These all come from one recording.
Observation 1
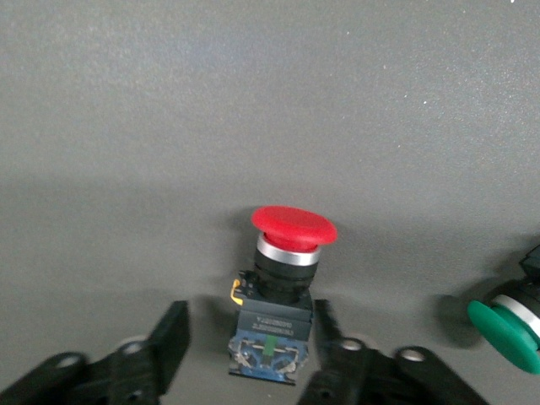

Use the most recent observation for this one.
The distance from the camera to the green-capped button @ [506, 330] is 14.8 centimeters.
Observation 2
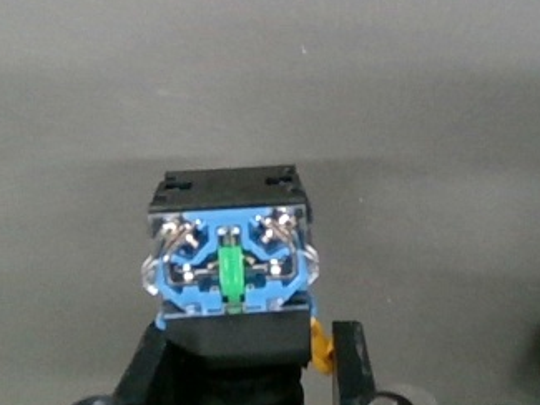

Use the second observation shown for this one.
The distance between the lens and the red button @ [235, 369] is 14.6 centimeters.
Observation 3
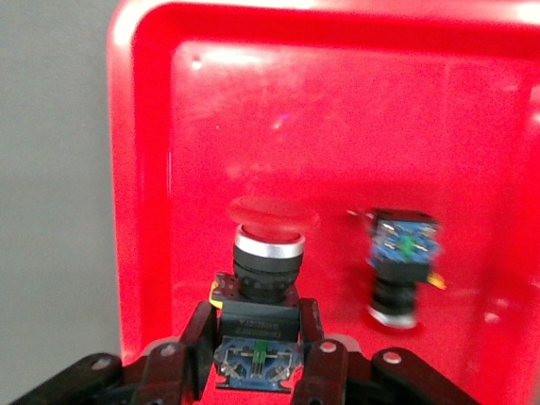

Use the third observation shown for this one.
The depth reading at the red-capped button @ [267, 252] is 14.3 centimeters.
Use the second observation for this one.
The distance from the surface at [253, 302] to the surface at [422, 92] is 9.1 centimeters.
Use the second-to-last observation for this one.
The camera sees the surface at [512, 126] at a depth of 19.6 centimeters.
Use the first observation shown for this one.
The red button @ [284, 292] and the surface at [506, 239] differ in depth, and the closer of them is the red button @ [284, 292].
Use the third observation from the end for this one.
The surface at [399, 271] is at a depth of 17.1 centimeters.
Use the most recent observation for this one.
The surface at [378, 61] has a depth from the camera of 20.7 centimeters.
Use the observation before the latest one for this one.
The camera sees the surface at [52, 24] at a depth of 18.8 centimeters.
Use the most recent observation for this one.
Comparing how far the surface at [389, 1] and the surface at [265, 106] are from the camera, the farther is the surface at [265, 106].
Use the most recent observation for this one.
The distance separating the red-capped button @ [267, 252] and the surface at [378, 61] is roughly 13.5 centimeters.
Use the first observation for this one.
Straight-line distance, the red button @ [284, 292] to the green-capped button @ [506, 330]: 10.4 centimeters.
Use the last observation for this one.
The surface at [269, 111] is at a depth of 21.9 centimeters.
